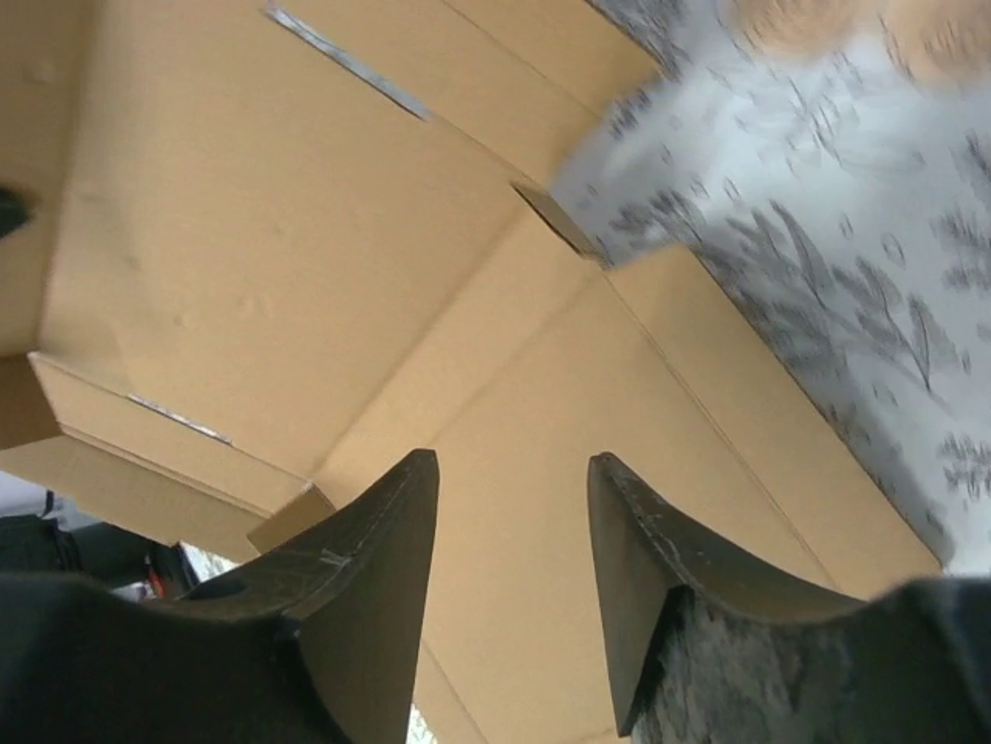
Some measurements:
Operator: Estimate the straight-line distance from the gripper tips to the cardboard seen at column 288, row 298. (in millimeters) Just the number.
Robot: 136
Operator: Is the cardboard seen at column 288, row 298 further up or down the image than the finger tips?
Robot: up
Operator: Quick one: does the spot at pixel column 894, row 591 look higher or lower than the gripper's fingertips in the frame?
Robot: lower
